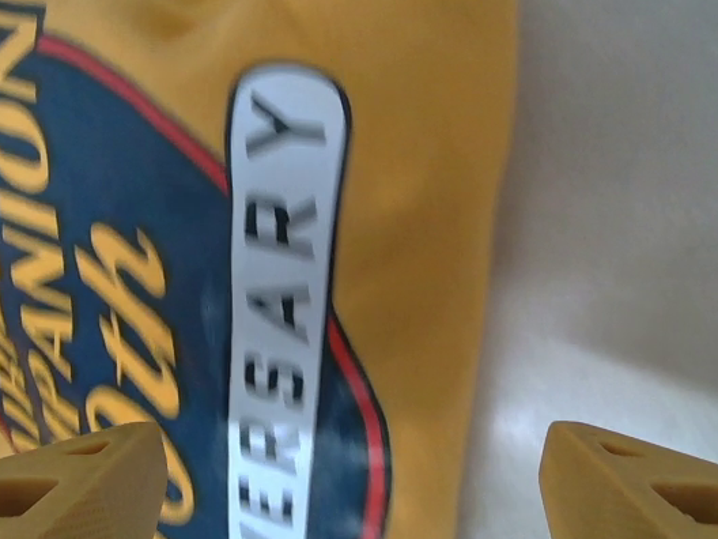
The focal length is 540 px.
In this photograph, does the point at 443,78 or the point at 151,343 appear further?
the point at 151,343

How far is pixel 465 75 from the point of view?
8.6cm

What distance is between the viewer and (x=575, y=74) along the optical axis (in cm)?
9.9

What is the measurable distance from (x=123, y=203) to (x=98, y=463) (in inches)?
1.86

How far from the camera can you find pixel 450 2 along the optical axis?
8.3 centimetres

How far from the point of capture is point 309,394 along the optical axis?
0.098 m

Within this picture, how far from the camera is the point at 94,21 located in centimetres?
9.0

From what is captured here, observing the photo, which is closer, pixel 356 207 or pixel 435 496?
pixel 356 207

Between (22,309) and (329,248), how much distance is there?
0.093 metres

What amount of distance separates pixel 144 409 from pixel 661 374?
10.7 centimetres

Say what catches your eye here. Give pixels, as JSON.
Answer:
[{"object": "hem", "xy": [482, 271]}]

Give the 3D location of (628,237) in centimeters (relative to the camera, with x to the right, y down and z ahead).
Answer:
(5.2, -0.6, 10.3)

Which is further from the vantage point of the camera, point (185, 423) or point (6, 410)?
point (6, 410)

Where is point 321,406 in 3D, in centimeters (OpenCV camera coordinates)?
(-0.7, 2.5, 9.9)

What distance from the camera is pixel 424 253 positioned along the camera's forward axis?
92 millimetres

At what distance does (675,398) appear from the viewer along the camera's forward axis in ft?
0.351

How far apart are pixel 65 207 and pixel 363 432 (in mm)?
75

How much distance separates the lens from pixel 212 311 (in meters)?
0.097
